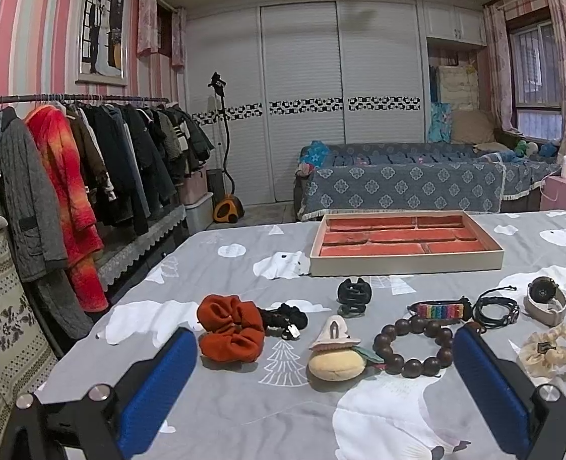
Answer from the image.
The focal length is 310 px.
estimated depth of the sofa at <403, 188> = 172 cm
lens-to-small black scrunchie at <282, 317> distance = 40 cm
estimated depth of the orange scrunchie at <232, 327> = 35 cm
closest between the yellow plush clip at <337, 359> and the clothes rack at <70, 168> = the yellow plush clip
the tray at <405, 261> depth from viewpoint = 46 cm
the point at <246, 150> z-depth = 373 cm
farther one between the point at <333, 69> and the point at <116, 235> = the point at <333, 69>
the point at <146, 95> camera distance = 274 cm
